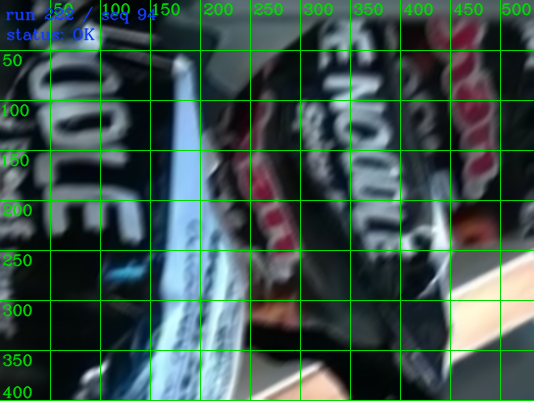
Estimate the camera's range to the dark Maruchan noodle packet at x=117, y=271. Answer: 5.8cm
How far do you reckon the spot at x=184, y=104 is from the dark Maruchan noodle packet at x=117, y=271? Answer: 2.0cm
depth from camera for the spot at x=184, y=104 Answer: 6.7cm
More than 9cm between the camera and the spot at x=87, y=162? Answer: no
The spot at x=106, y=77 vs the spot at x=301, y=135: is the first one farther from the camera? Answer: no
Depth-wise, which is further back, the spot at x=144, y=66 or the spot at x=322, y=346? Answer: the spot at x=322, y=346
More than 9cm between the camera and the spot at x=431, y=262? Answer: yes
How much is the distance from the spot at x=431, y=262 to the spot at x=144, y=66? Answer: 7.7cm
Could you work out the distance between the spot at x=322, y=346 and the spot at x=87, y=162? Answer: 8.7cm
